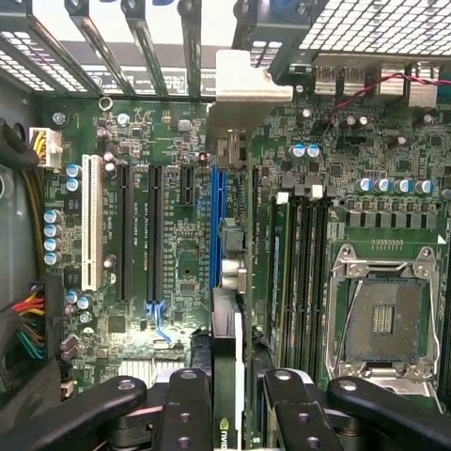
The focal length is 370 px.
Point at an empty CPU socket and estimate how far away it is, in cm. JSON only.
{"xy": [382, 318], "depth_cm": 25.3}
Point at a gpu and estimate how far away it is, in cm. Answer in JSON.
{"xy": [226, 352], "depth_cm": 13.2}
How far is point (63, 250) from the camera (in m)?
0.245
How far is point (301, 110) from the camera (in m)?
0.242
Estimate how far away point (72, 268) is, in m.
0.245
